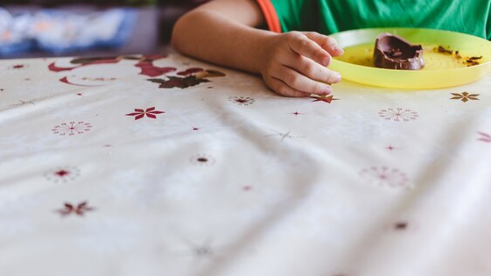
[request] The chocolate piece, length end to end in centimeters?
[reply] 5.0 cm.
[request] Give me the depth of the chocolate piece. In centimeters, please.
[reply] 78.4 cm.
